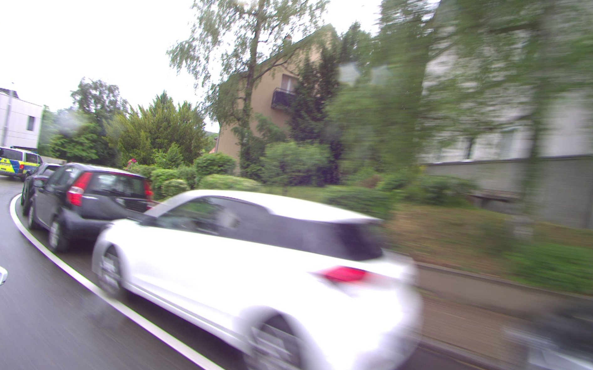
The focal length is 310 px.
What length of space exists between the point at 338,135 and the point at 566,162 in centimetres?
880

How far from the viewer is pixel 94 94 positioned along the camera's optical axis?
53554 mm

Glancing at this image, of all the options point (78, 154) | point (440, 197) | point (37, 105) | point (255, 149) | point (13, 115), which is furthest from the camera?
point (78, 154)

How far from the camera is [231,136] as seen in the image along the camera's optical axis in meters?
21.5

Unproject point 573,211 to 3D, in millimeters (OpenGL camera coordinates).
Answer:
(7263, -664, -8083)

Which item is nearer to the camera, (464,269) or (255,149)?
(464,269)

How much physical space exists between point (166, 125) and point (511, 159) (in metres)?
23.7

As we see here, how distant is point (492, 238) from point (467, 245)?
0.47 meters

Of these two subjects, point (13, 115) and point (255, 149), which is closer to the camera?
point (255, 149)

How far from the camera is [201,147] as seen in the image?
27.7m

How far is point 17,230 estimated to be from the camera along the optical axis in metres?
8.07

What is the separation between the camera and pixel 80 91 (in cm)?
5106

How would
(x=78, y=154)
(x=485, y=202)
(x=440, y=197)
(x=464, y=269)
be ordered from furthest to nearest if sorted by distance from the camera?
(x=78, y=154) → (x=485, y=202) → (x=440, y=197) → (x=464, y=269)

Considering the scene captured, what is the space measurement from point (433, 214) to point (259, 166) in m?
11.0

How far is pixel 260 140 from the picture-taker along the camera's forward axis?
20.0 m

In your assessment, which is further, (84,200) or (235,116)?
(235,116)

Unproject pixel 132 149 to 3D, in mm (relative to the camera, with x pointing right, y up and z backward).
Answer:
(-13230, 2782, -24974)

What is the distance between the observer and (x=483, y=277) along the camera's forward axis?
476 cm

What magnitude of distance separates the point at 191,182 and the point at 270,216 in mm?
14553

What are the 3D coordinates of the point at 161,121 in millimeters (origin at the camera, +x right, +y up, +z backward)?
(-11236, 5147, -25963)

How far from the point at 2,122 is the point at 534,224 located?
1933 inches

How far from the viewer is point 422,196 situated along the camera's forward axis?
8.86 m

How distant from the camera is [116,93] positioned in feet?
181
